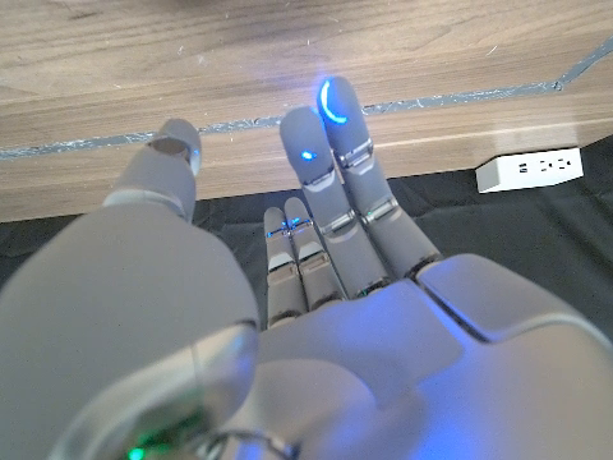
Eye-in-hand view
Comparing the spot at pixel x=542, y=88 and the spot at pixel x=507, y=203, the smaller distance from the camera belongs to the spot at pixel x=542, y=88.
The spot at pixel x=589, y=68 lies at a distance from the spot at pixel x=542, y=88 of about three centimetres.
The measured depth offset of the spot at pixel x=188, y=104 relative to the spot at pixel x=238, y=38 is six centimetres.
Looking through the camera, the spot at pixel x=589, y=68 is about twenty-four centimetres away.
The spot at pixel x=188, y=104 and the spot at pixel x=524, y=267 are fifty-seven centimetres apart.
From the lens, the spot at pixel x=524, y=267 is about forty-nine centimetres away.
